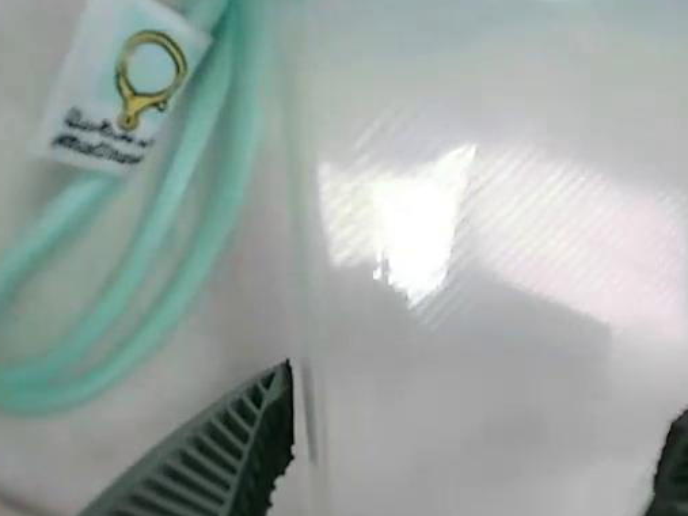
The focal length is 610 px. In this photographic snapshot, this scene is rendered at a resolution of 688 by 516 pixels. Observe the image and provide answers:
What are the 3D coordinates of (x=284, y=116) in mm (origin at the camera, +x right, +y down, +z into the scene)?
(-13, -30, 132)

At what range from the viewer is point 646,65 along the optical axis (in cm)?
13.3

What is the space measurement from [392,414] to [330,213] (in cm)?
5.2

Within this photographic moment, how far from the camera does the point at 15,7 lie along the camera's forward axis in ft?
0.394

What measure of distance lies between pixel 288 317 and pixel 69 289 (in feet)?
0.159

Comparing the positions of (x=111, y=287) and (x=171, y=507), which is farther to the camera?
(x=111, y=287)

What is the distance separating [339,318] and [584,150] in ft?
0.215

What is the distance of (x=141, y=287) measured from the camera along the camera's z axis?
13.6cm

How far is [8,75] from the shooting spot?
4.83 inches

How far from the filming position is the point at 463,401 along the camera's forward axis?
0.495 ft

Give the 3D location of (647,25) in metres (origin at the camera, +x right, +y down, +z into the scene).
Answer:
(0.063, -0.048, 0.131)

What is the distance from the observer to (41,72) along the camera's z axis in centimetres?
12.4

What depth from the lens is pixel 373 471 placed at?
15.4cm

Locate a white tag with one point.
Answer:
(120, 87)

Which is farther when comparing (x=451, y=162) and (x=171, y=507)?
(x=451, y=162)

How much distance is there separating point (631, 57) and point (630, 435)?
91 millimetres

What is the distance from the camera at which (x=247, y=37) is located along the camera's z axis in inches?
5.02
